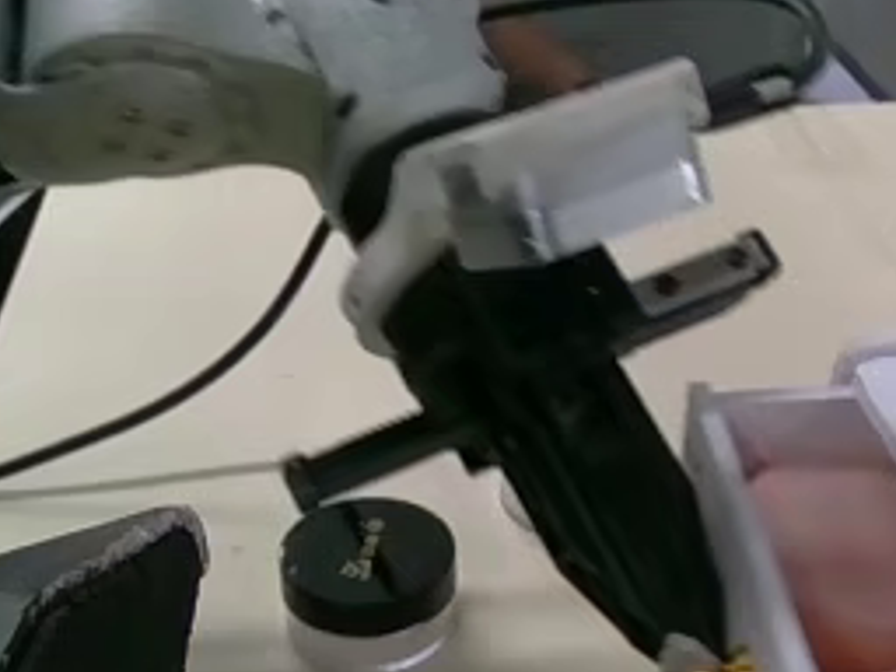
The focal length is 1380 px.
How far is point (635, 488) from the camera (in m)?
0.291
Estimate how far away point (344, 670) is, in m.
0.395
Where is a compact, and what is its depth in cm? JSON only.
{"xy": [372, 565], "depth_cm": 39.6}
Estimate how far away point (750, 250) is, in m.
0.306
